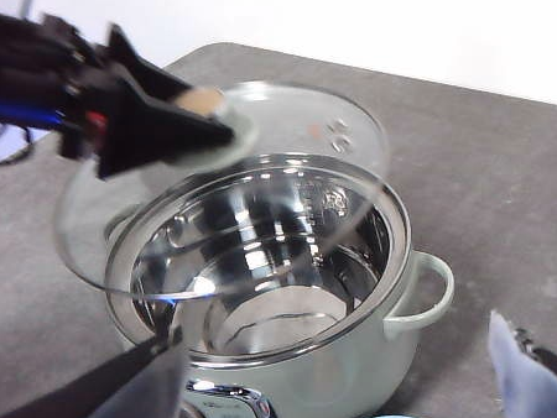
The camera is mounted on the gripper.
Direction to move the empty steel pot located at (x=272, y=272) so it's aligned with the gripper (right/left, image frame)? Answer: right
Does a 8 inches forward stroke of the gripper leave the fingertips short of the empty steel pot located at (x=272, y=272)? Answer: yes
